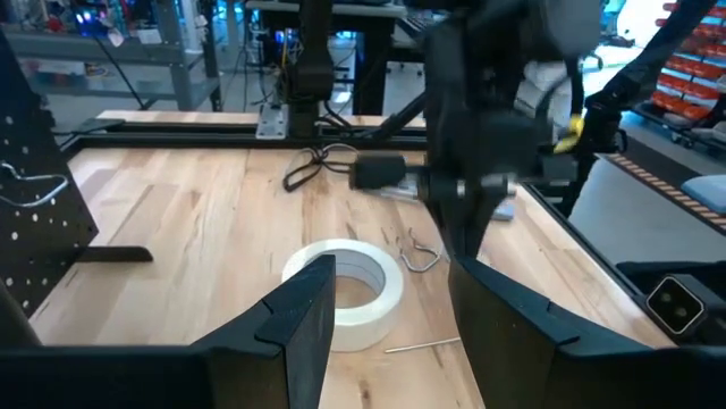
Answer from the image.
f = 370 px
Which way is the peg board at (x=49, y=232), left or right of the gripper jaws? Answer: left
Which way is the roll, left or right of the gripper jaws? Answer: left
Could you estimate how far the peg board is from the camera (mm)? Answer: about 326 mm
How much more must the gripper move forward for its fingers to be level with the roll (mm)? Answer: about 241 mm
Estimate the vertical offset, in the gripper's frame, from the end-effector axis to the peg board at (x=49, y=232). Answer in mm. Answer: 76 mm down
